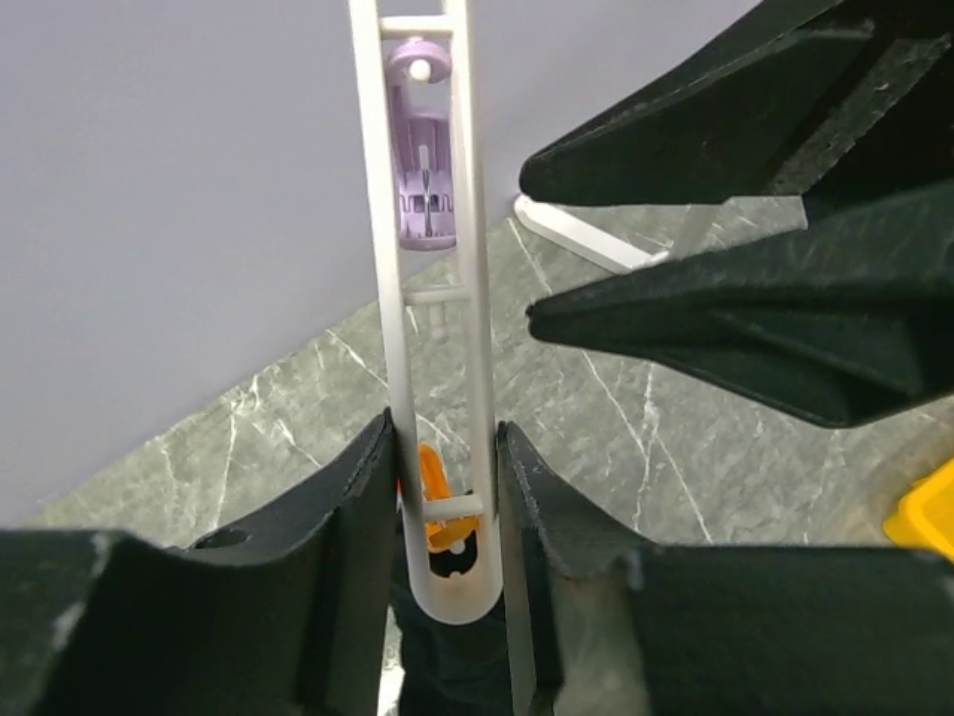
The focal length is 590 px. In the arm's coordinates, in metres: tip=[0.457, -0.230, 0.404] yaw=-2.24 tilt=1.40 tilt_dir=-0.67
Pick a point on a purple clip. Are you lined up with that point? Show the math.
Purple clip: at (422, 164)
Where the gripper would land if it went straight down: (473, 612)
Offset right in the image: about -0.005 m
Offset up in the image: about 0.040 m
Image right, in the arm's axes = (cos(yaw), sin(yaw)) = (cos(-2.24), sin(-2.24)) = (-0.620, -0.784)
Image up, in the arm's axes = (-sin(yaw), cos(yaw)) = (0.784, -0.620)
Move = offset right * image right + offset up * image up = -0.005 * (-0.620, -0.784) + 0.040 * (0.784, -0.620) = (0.034, -0.021) m
Target = tip + move = (0.457, -0.230) + (0.034, -0.021) = (0.491, -0.251) m
Distance to move = sqrt(0.034^2 + (-0.021)^2) = 0.040 m
Lined up (within 0.02 m)? 0.040 >= 0.02, so no
